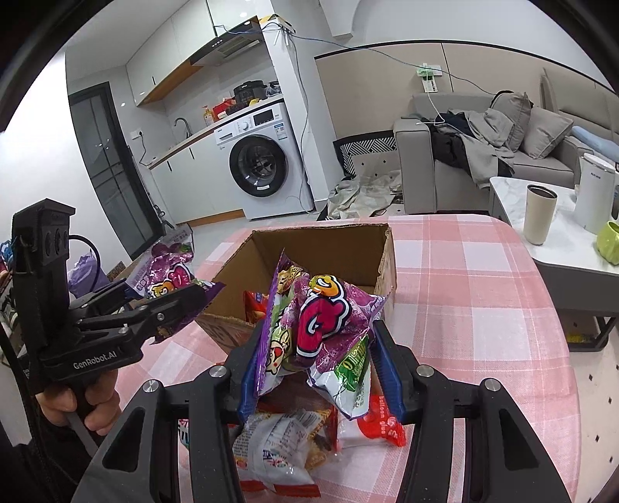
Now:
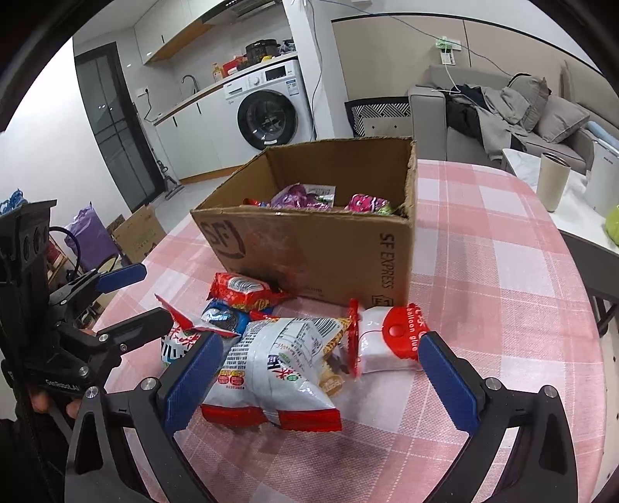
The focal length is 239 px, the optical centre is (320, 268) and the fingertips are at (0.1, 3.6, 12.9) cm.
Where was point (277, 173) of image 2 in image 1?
[265, 256]
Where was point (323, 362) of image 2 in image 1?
[310, 442]
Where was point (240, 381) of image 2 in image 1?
[244, 464]
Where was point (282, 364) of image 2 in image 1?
[273, 456]
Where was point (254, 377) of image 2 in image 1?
[254, 463]
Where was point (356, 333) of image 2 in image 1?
[336, 419]
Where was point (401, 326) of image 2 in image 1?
[373, 413]
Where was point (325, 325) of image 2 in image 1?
[308, 418]
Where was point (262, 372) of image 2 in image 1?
[259, 460]
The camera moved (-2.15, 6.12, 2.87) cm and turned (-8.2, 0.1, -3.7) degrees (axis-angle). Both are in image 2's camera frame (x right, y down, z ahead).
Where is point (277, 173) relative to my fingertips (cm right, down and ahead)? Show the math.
Match in image 1: (265, 256)
Lens distortion: too large to triangulate
Depth ≈ 32.2 cm
Right of the camera ≈ -6.1 cm
Down from the camera ≈ -13.6 cm
From the fingertips = (right, down, depth) − fingertips = (-6.1, -13.6, 32.2) − (0.1, 3.6, 12.9) = (-6.2, -17.2, 19.3) cm
Between the fingers? no
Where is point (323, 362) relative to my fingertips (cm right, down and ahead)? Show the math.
Match in image 1: (310, 442)
Lens distortion: too large to triangulate
Depth ≈ 15.3 cm
Right of the camera ≈ 0.2 cm
Down from the camera ≈ 6.4 cm
From the fingertips = (right, down, depth) − fingertips = (0.2, 6.4, 15.3) − (0.1, 3.6, 12.9) = (0.1, 2.8, 2.4) cm
Between the fingers? no
